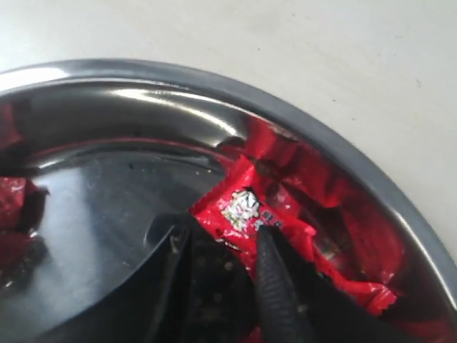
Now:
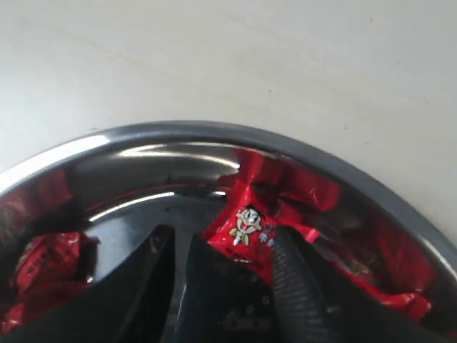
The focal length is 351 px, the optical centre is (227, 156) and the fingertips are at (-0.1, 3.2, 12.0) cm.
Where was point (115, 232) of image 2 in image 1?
[68, 184]
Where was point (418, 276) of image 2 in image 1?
[392, 270]
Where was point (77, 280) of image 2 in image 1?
[18, 232]
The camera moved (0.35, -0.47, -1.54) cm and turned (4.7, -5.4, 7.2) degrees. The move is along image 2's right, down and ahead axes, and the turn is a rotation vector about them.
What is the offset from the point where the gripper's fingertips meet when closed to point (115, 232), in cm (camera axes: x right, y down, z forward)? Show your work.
Same point in image 1: (68, 184)
Lens distortion: small
Corrected for the turn = (68, 184) rotated by (-4.7, 5.4, -7.2) degrees = (111, 229)
Parallax in x = 111 - 115 = -4 px, too small to triangulate
Depth by eye: about 15.9 cm
Right of the camera = (x - centre x) * depth / focal length = (115 - 227) * 15.9 / 351 = -5.1 cm
Down from the camera = (y - centre y) * depth / focal length = (232 - 156) * 15.9 / 351 = 3.4 cm
Offset = (right, down, depth) - fingertips = (-5.1, 3.4, 15.9) - (-0.1, 3.2, 12.0) = (-5.0, 0.2, 3.9) cm
Would closing now pinch that exact spot? no
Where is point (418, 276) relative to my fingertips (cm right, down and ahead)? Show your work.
Same point in image 1: (392, 270)
Lens distortion: small
Corrected for the turn = (392, 270) rotated by (-4.7, 5.4, -7.2) degrees = (456, 284)
Parallax in x = 456 - 418 = 38 px
Pixels from centre = 456 - 227 = 229 px
Depth = (focal length * move right - pixels from centre * move ahead) / parallax = (351 * 0.35 - 229 * (-1.54)) / 38 = (122.85 - (-352.66)) / 38 = 475.51 / 38 = 12.5 cm
Right of the camera = (x - centre x) * depth / focal length = (418 - 227) * 12.5 / 351 = 6.8 cm
Down from the camera = (y - centre y) * depth / focal length = (276 - 156) * 12.5 / 351 = 4.3 cm
Offset = (right, down, depth) - fingertips = (6.8, 4.3, 12.5) - (-0.1, 3.2, 12.0) = (6.9, 1.1, 0.5) cm
Would closing now pinch that exact spot? no
